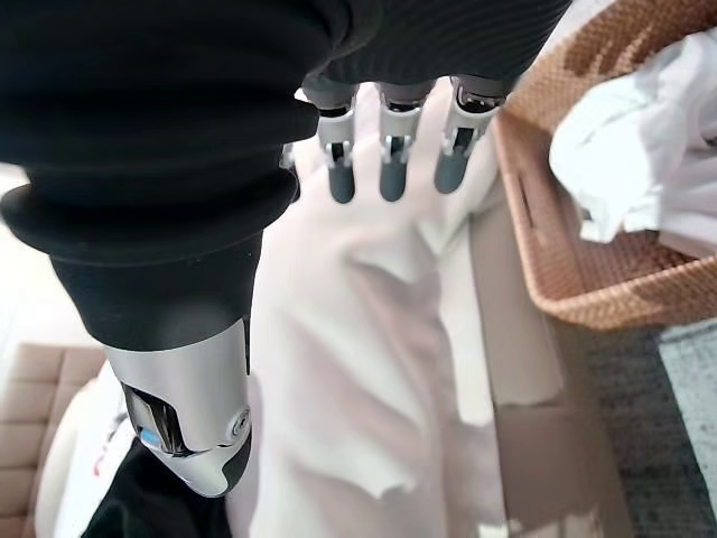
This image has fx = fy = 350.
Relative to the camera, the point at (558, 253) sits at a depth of 36.9 cm.
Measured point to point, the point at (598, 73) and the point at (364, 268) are 32.9 cm apart.
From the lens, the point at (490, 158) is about 41.1 cm away.
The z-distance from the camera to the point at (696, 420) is 38.7 cm.
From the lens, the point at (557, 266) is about 35.9 cm away.
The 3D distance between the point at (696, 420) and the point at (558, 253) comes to 24.7 cm.
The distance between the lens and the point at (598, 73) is 38.0 cm.
